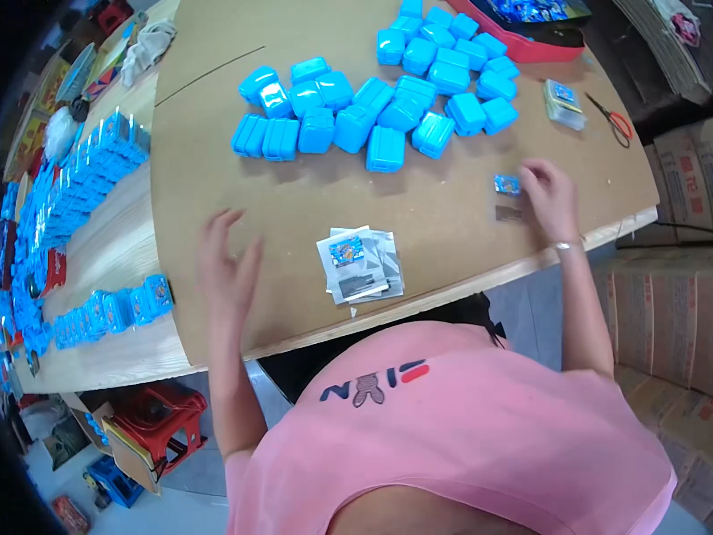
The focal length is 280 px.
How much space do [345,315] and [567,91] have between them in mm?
572

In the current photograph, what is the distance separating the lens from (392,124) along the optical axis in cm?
32.4

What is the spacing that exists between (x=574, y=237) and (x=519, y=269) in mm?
109

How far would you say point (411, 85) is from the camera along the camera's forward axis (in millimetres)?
320

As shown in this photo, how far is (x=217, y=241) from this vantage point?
271 millimetres

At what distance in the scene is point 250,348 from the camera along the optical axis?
38.0cm

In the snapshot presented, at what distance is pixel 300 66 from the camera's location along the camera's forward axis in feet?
1.060

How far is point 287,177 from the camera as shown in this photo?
0.373m

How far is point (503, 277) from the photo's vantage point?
1.181ft

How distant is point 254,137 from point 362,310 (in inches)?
11.19

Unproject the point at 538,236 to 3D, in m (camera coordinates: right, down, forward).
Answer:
(0.274, -0.049, 0.350)

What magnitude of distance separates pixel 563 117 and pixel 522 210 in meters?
0.217

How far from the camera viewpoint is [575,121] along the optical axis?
1.068ft

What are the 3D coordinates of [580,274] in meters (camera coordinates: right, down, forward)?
(0.277, 0.008, 0.258)

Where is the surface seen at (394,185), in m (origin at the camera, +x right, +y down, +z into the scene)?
(0.050, -0.113, 0.364)

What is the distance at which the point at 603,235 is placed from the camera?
0.344m
